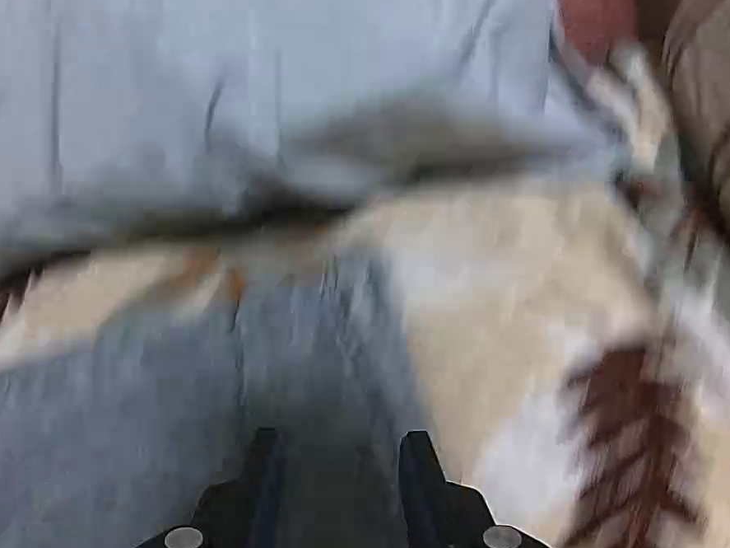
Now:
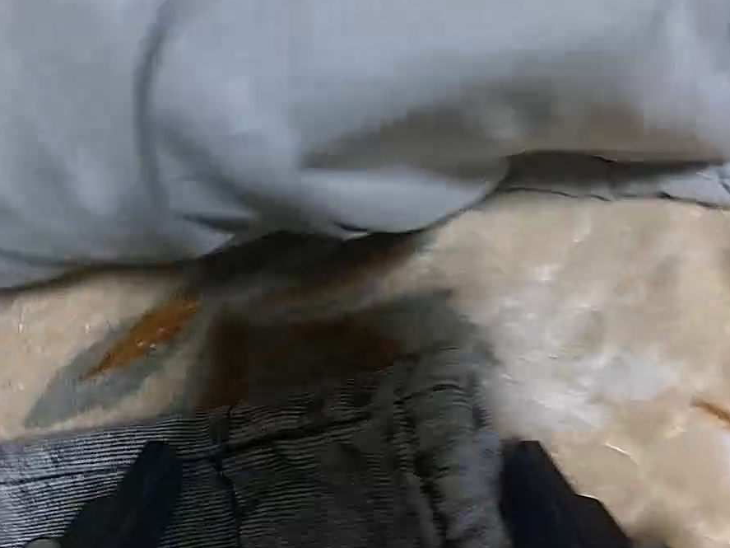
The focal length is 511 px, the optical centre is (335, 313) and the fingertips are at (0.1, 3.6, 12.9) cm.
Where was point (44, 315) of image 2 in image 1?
[109, 267]
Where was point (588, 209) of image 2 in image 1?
[466, 186]
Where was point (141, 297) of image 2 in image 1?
[179, 254]
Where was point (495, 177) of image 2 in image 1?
[396, 165]
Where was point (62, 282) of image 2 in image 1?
[124, 245]
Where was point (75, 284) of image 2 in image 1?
[133, 247]
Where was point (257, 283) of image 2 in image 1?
[256, 242]
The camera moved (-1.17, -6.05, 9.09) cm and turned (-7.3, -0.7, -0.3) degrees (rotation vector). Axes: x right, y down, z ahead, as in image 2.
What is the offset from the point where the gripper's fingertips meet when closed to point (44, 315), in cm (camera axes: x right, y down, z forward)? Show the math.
Same point in image 1: (109, 267)
Lens distortion: significant, but it mostly cancels in the depth
With the camera's turn undone = (109, 267) rotated by (7.3, 0.7, 0.3) degrees = (112, 199)
Parallax in y = 199 − 315 = -116 px
Pixels from centre = 199 − 313 = -114 px
Depth = (focal length × move down − pixels from centre × move ahead) ÷ parallax = (511 × (-6.05) − (-114) × 9.09) ÷ (-116) = (-3091.55 − (-1036.26)) ÷ (-116) = -2055.29 ÷ (-116) = 17.7 cm
Right of the camera ≈ -11.5 cm
Down from the camera ≈ 0.1 cm
Offset = (right, down, depth) − fingertips = (-11.5, 0.1, 17.7) − (0.1, 3.6, 12.9) = (-11.6, -3.5, 4.8) cm
If I closed now, would that point be between the fingertips? no
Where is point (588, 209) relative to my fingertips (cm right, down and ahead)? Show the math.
Same point in image 1: (466, 186)
Lens distortion: too large to triangulate
Depth ≈ 14.5 cm
Right of the camera ≈ 8.0 cm
Down from the camera ≈ -3.3 cm
Offset = (right, down, depth) − fingertips = (8.0, -3.3, 14.5) − (0.1, 3.6, 12.9) = (7.9, -6.9, 1.6) cm
If I closed now, would that point be between the fingertips? no
